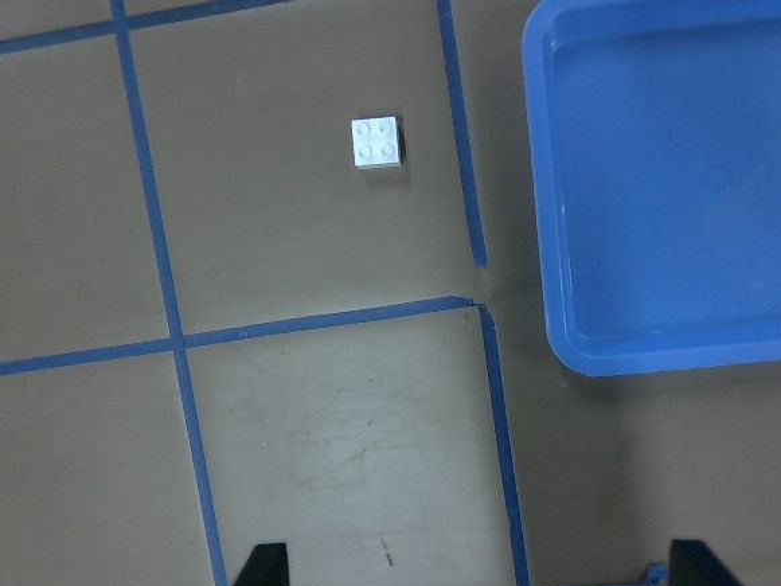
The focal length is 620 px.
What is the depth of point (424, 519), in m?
0.49
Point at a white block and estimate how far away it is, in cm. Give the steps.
Location: (374, 137)
Endpoints: (374, 119), (378, 167)
Apparent size = √((378 - 374)² + (167 - 119)²) = 48 px
Physical size ≈ 3.5 cm
Distance from the camera = focal length × physical size / apparent size = 620 × 3.5 / 48 = 45.2 cm
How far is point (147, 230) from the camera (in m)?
0.47
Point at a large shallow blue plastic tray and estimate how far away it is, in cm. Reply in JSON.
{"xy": [694, 124], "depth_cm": 45.1}
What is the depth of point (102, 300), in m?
0.48
